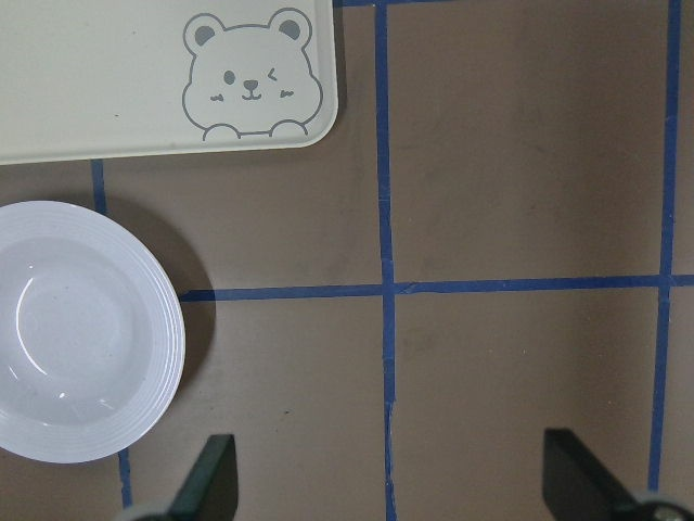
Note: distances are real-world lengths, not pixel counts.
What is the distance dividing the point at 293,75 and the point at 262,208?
11.2cm

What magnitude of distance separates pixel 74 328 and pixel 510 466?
0.406 metres

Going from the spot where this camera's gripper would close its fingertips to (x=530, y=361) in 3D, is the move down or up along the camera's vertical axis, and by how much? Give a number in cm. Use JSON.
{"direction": "down", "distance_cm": 3.2}

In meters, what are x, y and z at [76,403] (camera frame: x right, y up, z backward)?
(-0.243, -0.128, -0.438)

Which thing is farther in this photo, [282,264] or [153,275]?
[282,264]

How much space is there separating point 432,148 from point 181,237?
8.89 inches

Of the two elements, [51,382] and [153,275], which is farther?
[51,382]

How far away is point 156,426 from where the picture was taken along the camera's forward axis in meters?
0.454

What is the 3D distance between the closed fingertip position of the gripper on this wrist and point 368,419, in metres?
0.302

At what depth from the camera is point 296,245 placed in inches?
16.93

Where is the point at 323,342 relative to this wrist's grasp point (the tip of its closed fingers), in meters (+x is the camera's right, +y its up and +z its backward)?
(-0.037, -0.015, -0.281)

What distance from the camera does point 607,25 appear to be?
1.316 feet

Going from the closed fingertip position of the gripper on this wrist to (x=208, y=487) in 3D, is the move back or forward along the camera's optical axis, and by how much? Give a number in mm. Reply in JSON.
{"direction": "back", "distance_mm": 42}

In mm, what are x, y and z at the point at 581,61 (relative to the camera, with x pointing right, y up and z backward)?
(185, 159, -405)

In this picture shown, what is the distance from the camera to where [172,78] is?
1.349 ft

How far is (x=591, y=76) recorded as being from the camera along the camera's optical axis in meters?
0.407

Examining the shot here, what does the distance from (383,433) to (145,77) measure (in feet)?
1.203

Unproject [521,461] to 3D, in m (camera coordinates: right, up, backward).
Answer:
(0.151, -0.185, -0.452)

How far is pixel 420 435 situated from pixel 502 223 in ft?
0.664

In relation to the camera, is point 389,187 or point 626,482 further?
point 626,482

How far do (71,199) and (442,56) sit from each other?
0.335m

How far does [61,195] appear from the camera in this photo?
428 millimetres

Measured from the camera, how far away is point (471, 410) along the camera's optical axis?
1.465ft

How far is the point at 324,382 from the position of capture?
1.461 ft

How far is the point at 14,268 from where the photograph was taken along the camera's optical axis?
42.1 centimetres
